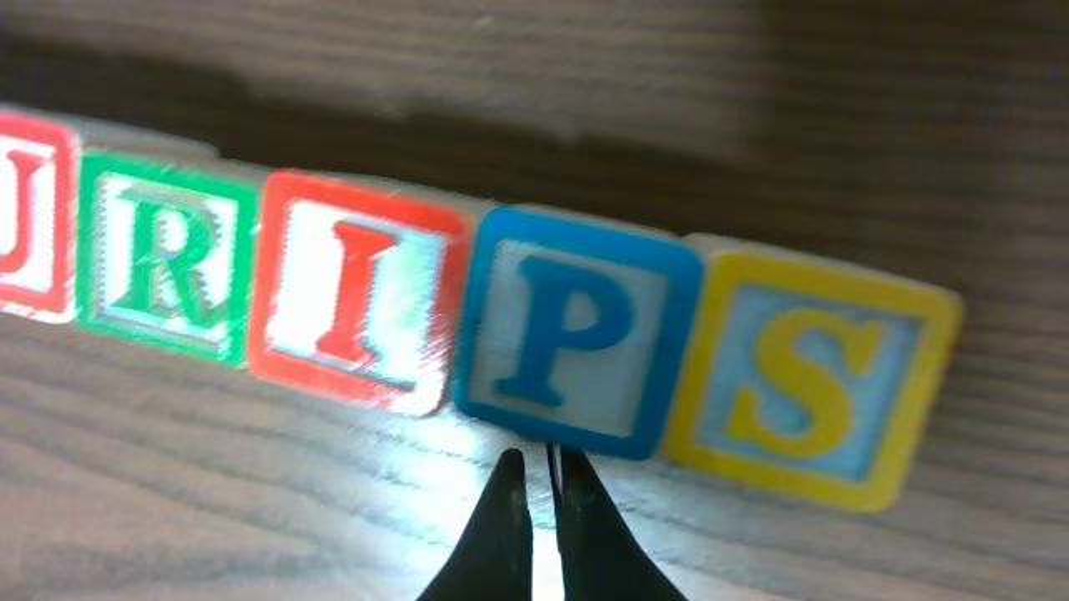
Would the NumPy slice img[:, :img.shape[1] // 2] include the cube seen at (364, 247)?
yes
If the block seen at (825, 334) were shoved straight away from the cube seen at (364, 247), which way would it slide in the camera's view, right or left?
right
